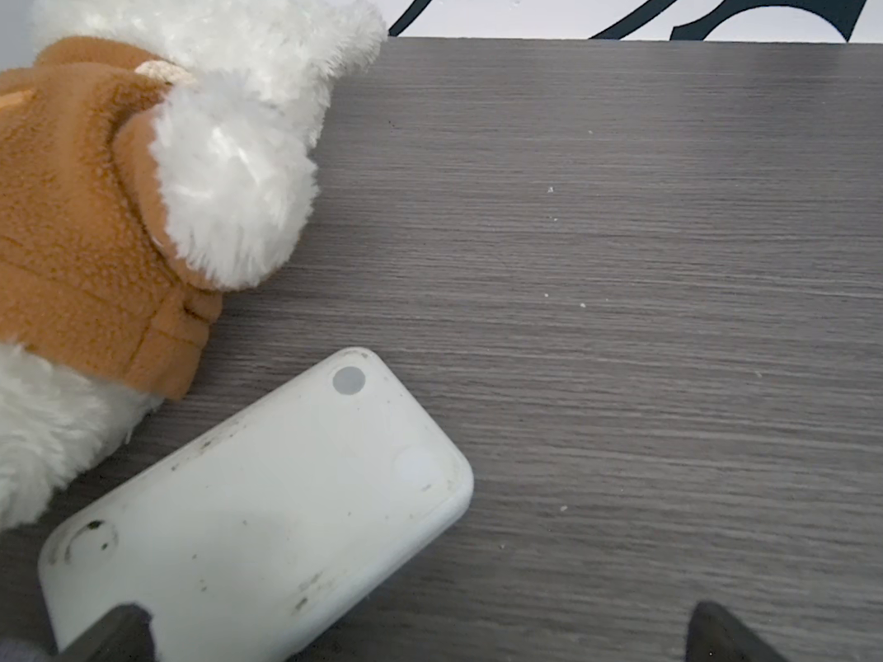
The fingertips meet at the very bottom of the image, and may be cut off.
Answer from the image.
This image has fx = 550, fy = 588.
the white case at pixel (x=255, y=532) lateral offset from the fingertips: Left 4.0 centimetres.
the white case depth along approach from the fingertips: 4.6 centimetres.
